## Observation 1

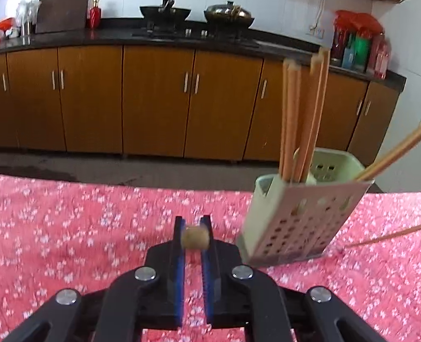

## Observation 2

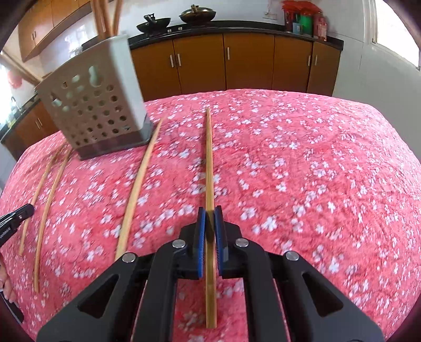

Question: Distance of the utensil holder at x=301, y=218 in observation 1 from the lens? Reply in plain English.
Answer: The utensil holder at x=301, y=218 in observation 1 sits 26.4 cm from the camera.

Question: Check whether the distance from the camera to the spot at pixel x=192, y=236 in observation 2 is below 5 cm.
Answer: No

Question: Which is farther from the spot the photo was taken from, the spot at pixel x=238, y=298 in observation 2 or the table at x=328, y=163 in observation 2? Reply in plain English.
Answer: Of the spot at pixel x=238, y=298 in observation 2 and the table at x=328, y=163 in observation 2, the one with the larger depth is the table at x=328, y=163 in observation 2.

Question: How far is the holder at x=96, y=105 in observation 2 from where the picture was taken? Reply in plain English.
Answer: The holder at x=96, y=105 in observation 2 lies at roughly 14.4 cm from the camera.

